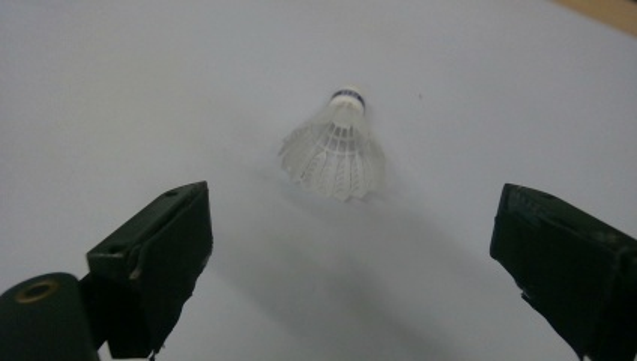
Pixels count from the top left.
| the spot at 580,112 or the spot at 310,226 in front | the spot at 310,226 |
| greater camera distance (the spot at 194,211, the spot at 498,42) | the spot at 498,42 |
| camera-nearest of the spot at 528,27 and the spot at 137,260 | the spot at 137,260 |
| depth of the spot at 504,215 | 8.4 cm |
| the spot at 137,260 to the spot at 498,42 straight line | 33.2 cm |
| true distance the spot at 580,112 to the spot at 528,27 | 9.6 cm |
